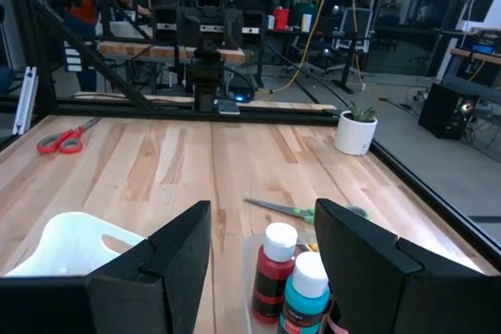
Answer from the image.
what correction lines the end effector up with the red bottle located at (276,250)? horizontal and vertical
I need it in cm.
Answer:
The gripper is lined up with the red bottle located at (276,250) once it moves 1.7 centimetres right and 9.4 centimetres down.
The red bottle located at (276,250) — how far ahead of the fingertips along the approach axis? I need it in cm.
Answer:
The forward offset of the red bottle located at (276,250) from the gripper's fingertips along the tool axis is 10.7 centimetres.
